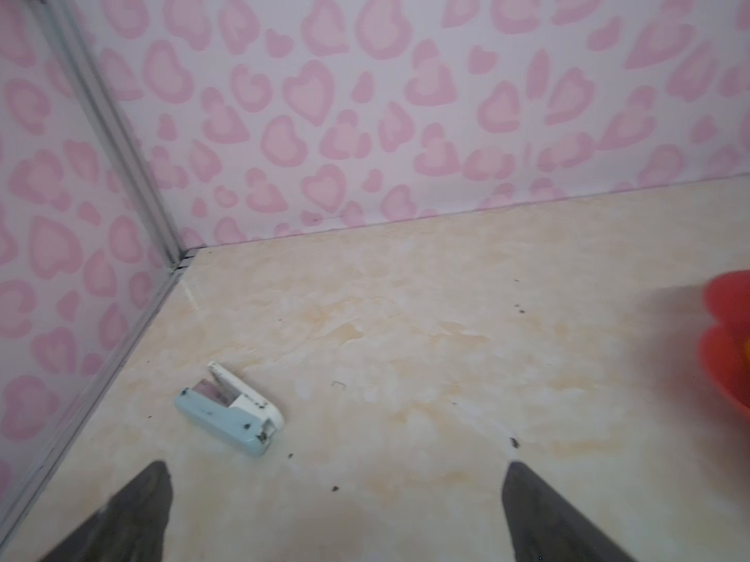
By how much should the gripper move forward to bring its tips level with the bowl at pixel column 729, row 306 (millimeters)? 163
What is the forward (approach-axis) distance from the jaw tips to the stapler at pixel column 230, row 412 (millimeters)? 157
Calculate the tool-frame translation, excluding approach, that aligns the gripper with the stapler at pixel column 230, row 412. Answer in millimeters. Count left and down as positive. [86, 136]
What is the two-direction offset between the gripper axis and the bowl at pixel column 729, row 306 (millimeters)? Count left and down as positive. [-305, 45]
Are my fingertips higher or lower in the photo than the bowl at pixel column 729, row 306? lower
